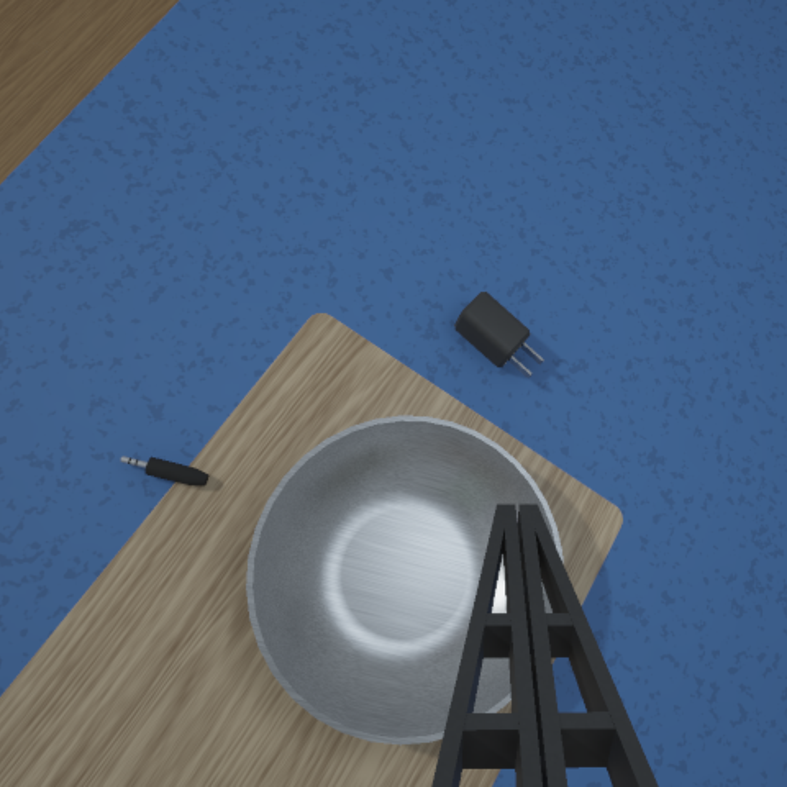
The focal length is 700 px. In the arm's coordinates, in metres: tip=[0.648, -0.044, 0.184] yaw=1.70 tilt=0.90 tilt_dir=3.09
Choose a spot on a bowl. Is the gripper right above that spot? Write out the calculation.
Bowl: at (384, 574)
Where the gripper would land if lowered straight down: (367, 586)
Error right in the picture ≈ 0.009 m
Error up in the picture ≈ 0.007 m
Picture right, in the arm's axes = (cos(yaw), sin(yaw)) = (cos(1.70), sin(1.70)) = (-0.129, 0.992)
Picture up, in the arm's axes = (-sin(yaw), cos(yaw)) = (-0.992, -0.129)
Move = error right * picture right + error up * picture up = 0.009 * (-0.129, 0.992) + 0.007 * (-0.992, -0.129) = (-0.008, 0.008) m
Goal = tip + move = (0.648, -0.044) + (-0.008, 0.008) = (0.640, -0.036) m
Distance to move = sqrt((-0.008)^2 + 0.008^2) = 0.011 m
Lined up (within 0.02 m)? 0.011 < 0.02, so yes
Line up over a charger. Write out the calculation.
Charger: at (495, 332)
Where the gripper would land if lowered straight down: (367, 586)
Error right in the picture ≈ 0.068 m
Error up in the picture ≈ 0.149 m
Picture right, in the arm's axes = (cos(yaw), sin(yaw)) = (cos(1.70), sin(1.70)) = (-0.129, 0.992)
Picture up, in the arm's axes = (-sin(yaw), cos(yaw)) = (-0.992, -0.129)
Move = error right * picture right + error up * picture up = 0.068 * (-0.129, 0.992) + 0.149 * (-0.992, -0.129) = (-0.157, 0.048) m
Goal = tip + move = (0.648, -0.044) + (-0.157, 0.048) = (0.491, 0.004) m
Distance to move = sqrt((-0.157)^2 + 0.048^2) = 0.164 m
Lined up to begin with (within 0.02 m)? 0.164 >= 0.02, so no
